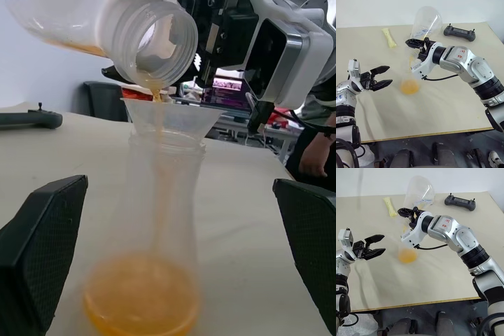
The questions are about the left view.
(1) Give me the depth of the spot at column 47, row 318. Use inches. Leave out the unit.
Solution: 2.6
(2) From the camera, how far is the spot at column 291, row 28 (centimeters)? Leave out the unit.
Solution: 15.8
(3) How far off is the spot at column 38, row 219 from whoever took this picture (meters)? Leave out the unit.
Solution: 0.063
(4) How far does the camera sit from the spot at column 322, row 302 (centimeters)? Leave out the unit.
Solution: 7.3
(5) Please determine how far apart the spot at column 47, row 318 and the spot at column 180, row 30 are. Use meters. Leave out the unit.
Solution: 0.152
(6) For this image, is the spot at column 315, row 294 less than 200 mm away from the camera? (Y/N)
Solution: Y
